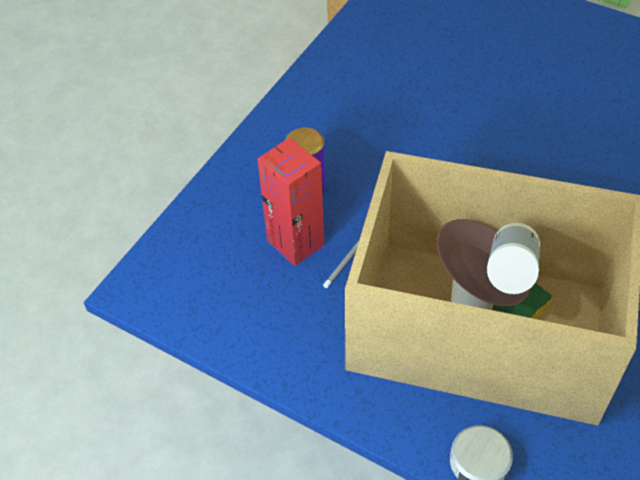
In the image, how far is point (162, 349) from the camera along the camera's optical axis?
143.5 cm

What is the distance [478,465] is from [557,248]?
375 mm

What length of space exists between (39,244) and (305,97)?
94.6 centimetres

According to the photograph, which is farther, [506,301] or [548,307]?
[548,307]

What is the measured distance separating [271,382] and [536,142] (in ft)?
2.243

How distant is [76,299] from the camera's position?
7.254ft

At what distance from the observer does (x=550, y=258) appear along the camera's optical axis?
1.432 m

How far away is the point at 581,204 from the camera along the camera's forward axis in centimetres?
131.7

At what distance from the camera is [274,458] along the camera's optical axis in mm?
1943

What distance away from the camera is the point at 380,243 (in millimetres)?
1397

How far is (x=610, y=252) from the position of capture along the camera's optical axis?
1383 mm

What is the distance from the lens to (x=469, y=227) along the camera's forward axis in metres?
1.379

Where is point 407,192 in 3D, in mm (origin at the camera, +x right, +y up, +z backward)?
(136, 74, -1397)

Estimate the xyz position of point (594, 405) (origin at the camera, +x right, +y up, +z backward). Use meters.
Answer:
(0.389, -0.234, -1.271)

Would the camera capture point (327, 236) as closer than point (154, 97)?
Yes

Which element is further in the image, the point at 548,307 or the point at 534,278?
the point at 548,307

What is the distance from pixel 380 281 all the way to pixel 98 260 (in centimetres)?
104.5
